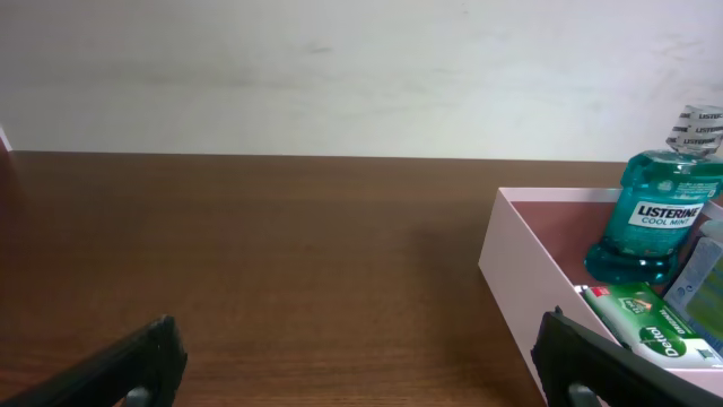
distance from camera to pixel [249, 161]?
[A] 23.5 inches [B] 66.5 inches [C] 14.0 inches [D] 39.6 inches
A
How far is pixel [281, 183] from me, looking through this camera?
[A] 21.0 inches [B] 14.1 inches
A
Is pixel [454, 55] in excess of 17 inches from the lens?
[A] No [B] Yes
B
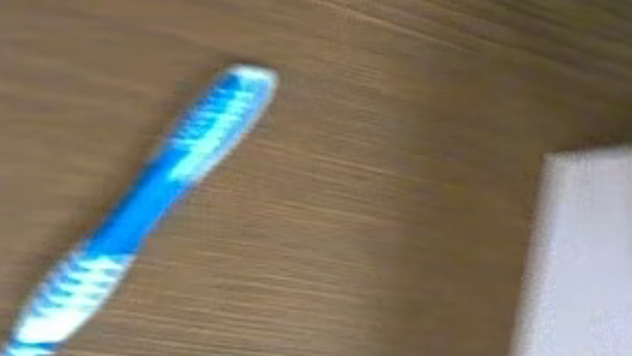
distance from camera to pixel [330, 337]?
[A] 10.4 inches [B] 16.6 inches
A
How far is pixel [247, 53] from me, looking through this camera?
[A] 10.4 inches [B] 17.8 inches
A
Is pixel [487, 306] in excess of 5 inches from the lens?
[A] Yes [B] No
A
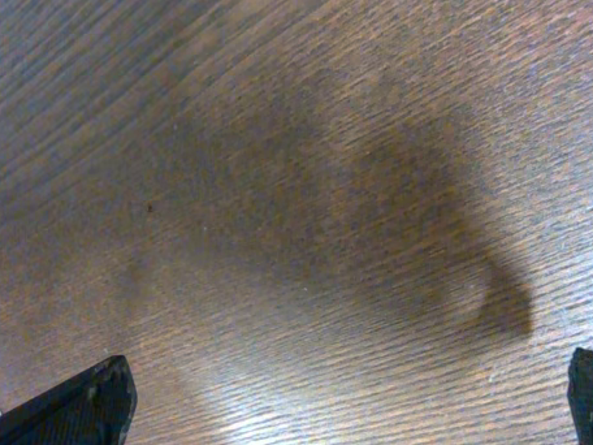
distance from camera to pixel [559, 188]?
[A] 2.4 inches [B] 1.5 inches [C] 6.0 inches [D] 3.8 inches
D
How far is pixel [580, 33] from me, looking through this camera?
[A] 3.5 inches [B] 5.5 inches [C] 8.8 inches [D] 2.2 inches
A
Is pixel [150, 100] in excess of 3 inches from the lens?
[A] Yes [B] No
A
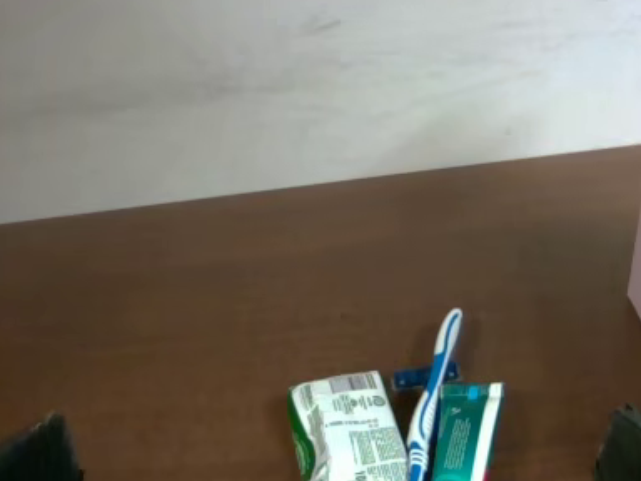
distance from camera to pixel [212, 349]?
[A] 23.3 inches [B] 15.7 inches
B
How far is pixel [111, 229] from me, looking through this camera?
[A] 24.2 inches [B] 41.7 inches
A
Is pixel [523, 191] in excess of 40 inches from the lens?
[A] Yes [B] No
B
